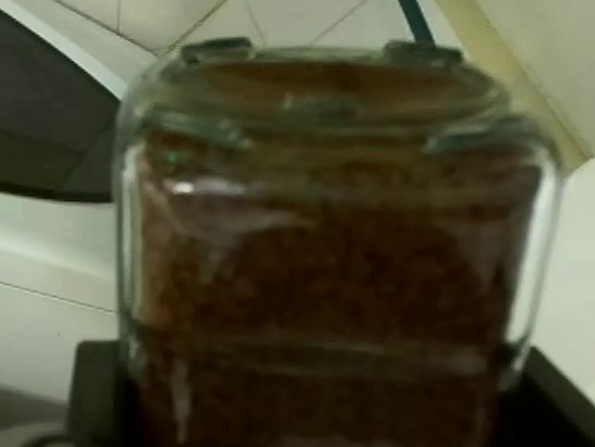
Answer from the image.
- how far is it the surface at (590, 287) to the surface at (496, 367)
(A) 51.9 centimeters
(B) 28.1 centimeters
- (B)
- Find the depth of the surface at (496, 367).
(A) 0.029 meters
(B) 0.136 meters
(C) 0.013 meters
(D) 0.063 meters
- (B)
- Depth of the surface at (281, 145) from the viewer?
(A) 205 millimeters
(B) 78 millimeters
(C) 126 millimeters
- (C)
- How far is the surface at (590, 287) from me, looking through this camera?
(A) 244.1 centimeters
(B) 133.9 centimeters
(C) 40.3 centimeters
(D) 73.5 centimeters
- (C)
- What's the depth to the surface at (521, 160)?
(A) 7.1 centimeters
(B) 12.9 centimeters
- (B)
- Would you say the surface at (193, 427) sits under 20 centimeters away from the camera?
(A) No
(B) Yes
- (B)
